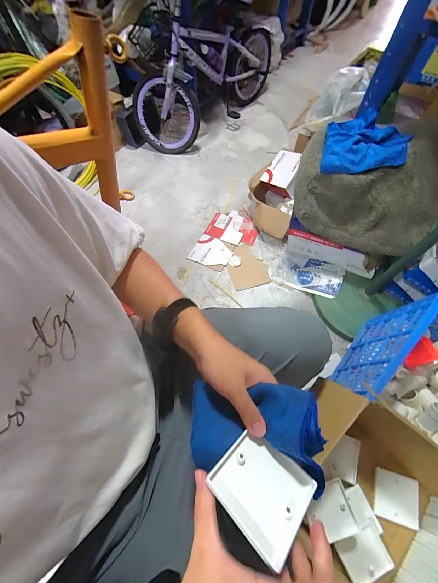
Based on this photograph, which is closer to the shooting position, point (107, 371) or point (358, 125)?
point (107, 371)

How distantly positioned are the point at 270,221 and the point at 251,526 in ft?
4.07

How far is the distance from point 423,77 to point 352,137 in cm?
113.0

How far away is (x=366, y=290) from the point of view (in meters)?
1.09

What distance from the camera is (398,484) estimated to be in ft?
1.70

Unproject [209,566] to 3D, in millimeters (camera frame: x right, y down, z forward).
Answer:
(-8, 222, 199)

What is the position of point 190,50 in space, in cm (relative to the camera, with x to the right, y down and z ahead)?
(-14.5, -124.6, 127.4)

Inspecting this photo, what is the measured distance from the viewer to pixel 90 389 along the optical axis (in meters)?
0.28

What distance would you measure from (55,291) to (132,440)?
0.23 m

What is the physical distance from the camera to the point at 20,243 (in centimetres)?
19.8

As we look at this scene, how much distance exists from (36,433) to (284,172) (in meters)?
1.34

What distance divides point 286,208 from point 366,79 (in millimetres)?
627

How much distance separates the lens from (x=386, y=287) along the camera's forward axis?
1.05 meters

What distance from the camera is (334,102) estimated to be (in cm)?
109.2

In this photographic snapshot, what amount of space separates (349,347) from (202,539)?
0.99 m

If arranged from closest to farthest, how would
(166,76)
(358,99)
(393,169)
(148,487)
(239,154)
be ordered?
(148,487)
(393,169)
(358,99)
(166,76)
(239,154)

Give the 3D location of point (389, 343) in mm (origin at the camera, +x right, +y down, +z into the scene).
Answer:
(533, 162, 770)

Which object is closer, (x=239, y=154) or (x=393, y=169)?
(x=393, y=169)

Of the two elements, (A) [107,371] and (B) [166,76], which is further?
(B) [166,76]

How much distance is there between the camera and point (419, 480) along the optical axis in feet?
1.72

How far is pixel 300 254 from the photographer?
1.23 meters

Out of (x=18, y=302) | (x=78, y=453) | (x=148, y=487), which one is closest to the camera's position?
(x=18, y=302)

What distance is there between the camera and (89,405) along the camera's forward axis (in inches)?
10.96
